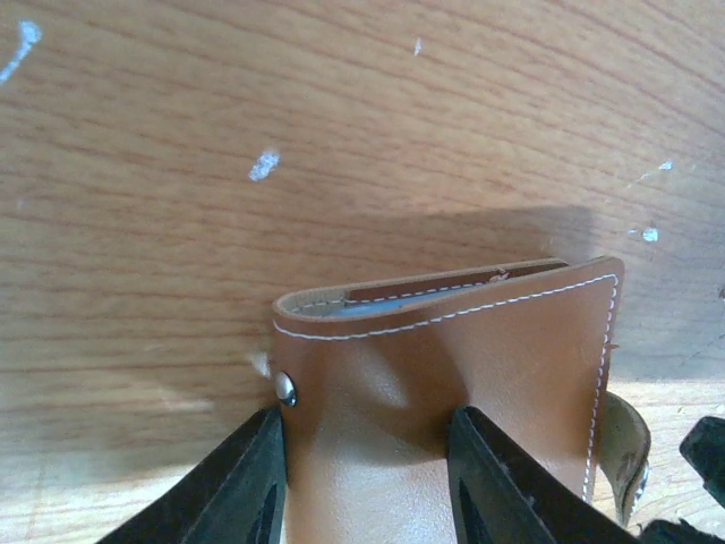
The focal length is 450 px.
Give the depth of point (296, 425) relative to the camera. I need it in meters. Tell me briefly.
The camera is separated from point (296, 425) by 0.086 m.
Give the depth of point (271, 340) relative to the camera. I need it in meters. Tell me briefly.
The camera is separated from point (271, 340) by 0.088 m.
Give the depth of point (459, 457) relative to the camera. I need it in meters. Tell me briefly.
The camera is separated from point (459, 457) by 0.085 m.
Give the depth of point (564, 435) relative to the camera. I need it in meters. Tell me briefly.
The camera is separated from point (564, 435) by 0.108 m.
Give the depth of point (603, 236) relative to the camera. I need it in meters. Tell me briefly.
The camera is separated from point (603, 236) by 0.110 m.
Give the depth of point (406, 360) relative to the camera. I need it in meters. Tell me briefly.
The camera is separated from point (406, 360) by 0.084 m.
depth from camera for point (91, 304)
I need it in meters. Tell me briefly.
Point (91, 304) lies at roughly 0.074 m from the camera.
